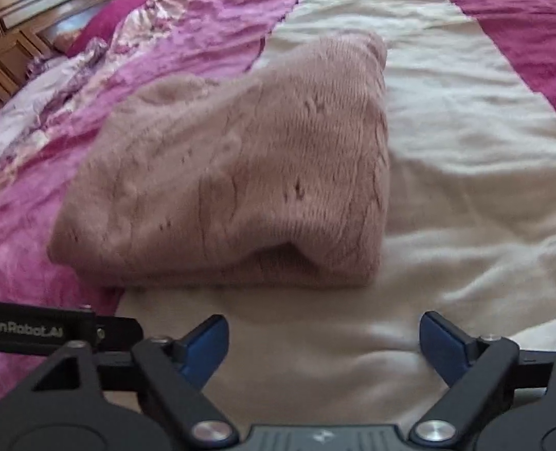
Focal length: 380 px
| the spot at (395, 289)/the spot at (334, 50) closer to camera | the spot at (395, 289) |
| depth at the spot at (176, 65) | 0.614 m |
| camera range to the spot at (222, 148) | 0.194 m |
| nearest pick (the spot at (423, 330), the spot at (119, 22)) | the spot at (423, 330) |
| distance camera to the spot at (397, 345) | 0.147 m |
